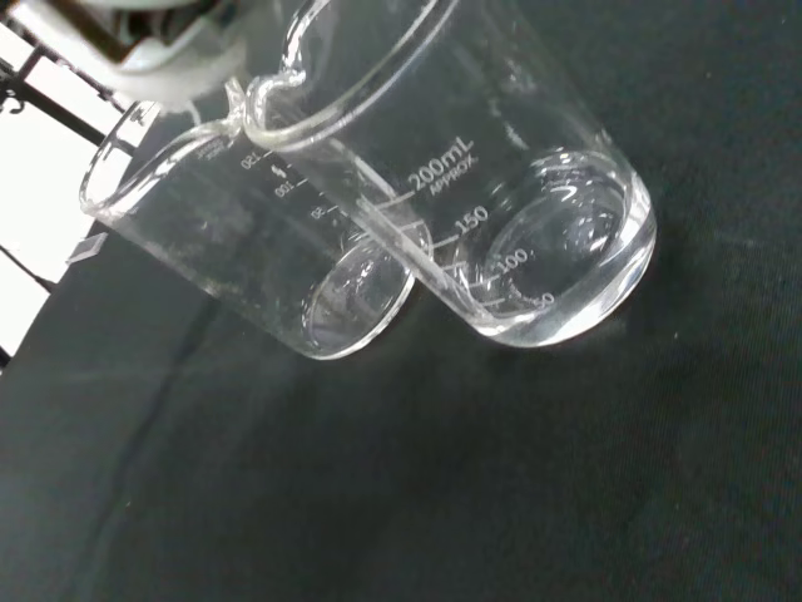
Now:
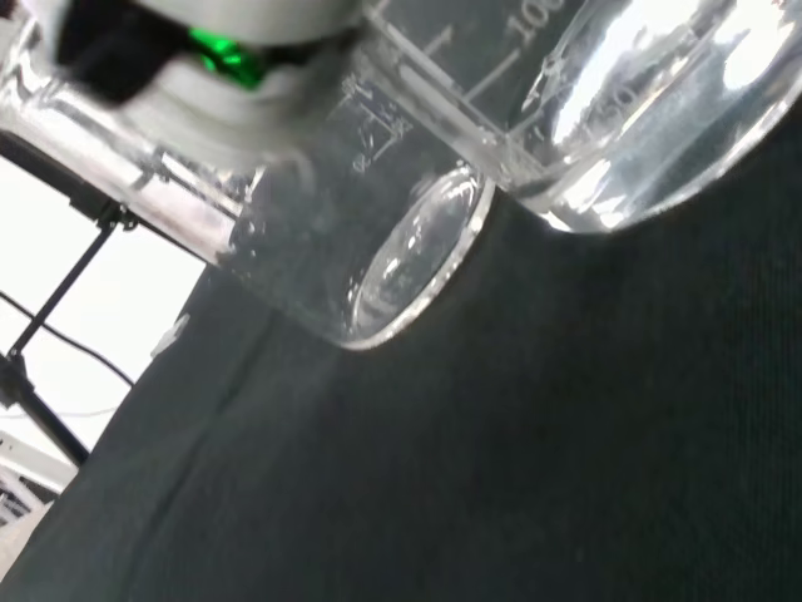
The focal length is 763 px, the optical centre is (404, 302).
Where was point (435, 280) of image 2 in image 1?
[375, 326]
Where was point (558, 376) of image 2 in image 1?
[457, 433]
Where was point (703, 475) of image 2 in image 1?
[522, 510]
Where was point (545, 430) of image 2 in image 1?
[449, 464]
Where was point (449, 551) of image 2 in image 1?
[393, 520]
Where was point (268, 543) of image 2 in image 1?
[259, 487]
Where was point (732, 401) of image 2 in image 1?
[538, 477]
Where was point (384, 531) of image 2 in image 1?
[350, 498]
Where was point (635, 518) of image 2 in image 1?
[491, 524]
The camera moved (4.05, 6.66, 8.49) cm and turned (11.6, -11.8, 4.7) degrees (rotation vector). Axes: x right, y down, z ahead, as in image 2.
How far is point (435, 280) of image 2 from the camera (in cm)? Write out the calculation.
In image 1: (375, 326)
Lens distortion: small
Without the rotation = (375, 326) rotated by (-11.6, 11.8, -4.7) degrees = (544, 481)
Parallax in y = 481 - 280 = 201 px
Pixels from centre = 481 - 302 = 179 px
Depth = (focal length · move down - pixels from centre · move ahead) / parallax = (763 · 6.66 - 179 · 8.49) / 201 = (5081.58 - 1519.71) / 201 = 3561.87 / 201 = 17.7 cm
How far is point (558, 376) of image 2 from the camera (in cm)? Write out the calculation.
In image 1: (457, 433)
Lens distortion: small
Without the rotation = (457, 433) rotated by (-11.6, 11.8, -4.7) degrees = (647, 597)
Parallax in y = 597 - 376 = 221 px
Pixels from centre = 597 - 302 = 295 px
Depth = (focal length · move down - pixels from centre · move ahead) / parallax = (763 · 6.66 - 295 · 8.49) / 221 = (5081.58 - 2504.55) / 221 = 2577.03 / 221 = 11.7 cm
